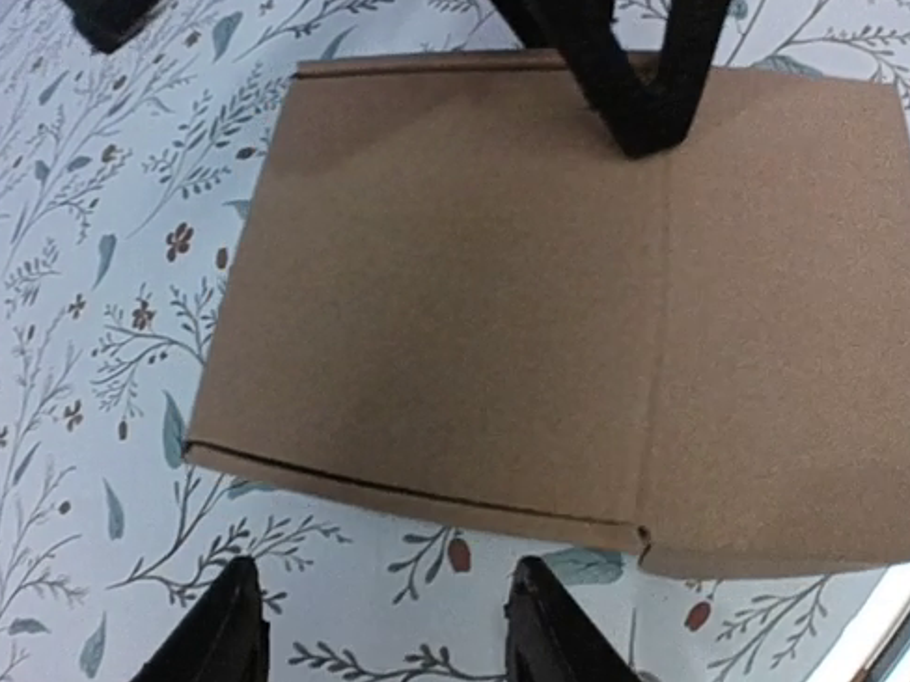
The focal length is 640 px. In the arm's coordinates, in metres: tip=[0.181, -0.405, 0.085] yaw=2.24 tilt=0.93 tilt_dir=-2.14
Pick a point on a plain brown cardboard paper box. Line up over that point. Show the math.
Plain brown cardboard paper box: pixel (504, 327)
Spot straight below the gripper: (506, 564)
Error right in the image ≈ 0.015 m
Error up in the image ≈ 0.050 m
Image right, in the arm's axes = (cos(yaw), sin(yaw)) = (cos(2.24), sin(2.24)) = (-0.620, 0.784)
Image up, in the arm's axes = (-sin(yaw), cos(yaw)) = (-0.784, -0.620)
Move = error right × image right + error up × image up = 0.015 × (-0.620, 0.784) + 0.050 × (-0.784, -0.620) = (-0.049, -0.019) m
New position = tip + move = (0.181, -0.405) + (-0.049, -0.019) = (0.132, -0.424) m
Distance to move = √((-0.049)² + (-0.019)²) = 0.053 m
Lined up before the move (within 0.02 m)? 0.053 ≥ 0.02, so no
